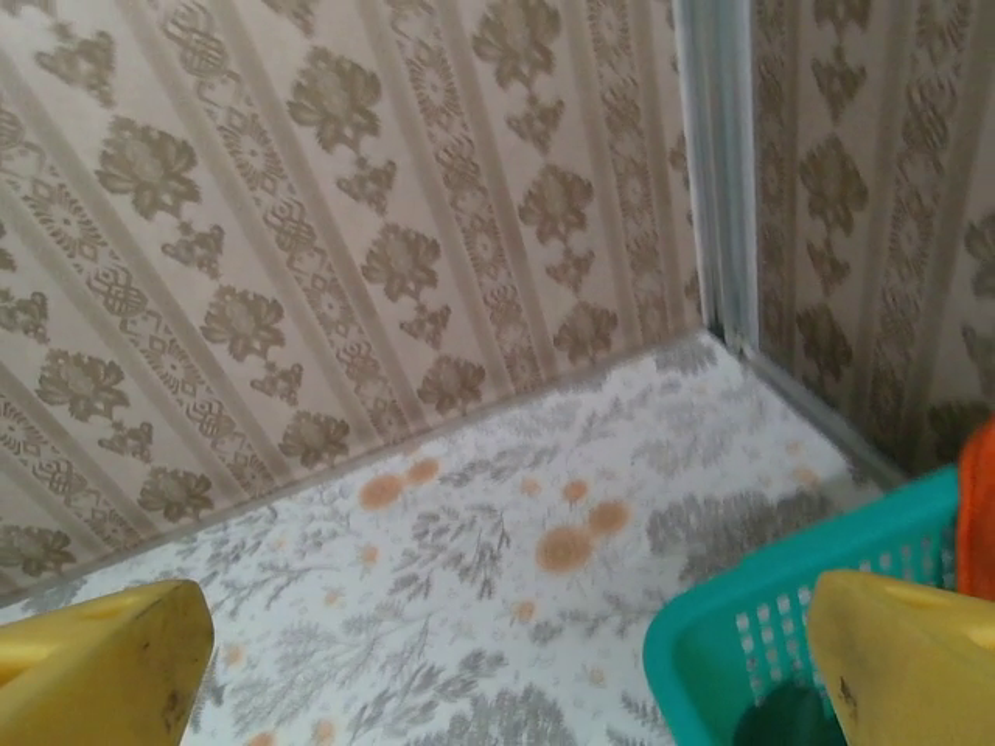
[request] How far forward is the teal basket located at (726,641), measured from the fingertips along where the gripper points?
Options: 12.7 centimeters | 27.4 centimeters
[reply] 12.7 centimeters
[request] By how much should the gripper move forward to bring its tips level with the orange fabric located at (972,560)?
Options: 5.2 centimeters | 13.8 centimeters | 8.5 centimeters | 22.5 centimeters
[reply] 13.8 centimeters
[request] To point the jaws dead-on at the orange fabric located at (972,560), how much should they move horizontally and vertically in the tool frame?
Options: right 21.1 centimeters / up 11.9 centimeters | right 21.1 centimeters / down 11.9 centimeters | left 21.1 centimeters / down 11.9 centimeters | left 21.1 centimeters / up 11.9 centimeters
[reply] right 21.1 centimeters / down 11.9 centimeters
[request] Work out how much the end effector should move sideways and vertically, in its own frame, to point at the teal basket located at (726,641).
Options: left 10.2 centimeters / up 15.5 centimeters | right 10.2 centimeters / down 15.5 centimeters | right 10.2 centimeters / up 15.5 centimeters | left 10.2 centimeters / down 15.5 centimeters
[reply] right 10.2 centimeters / down 15.5 centimeters
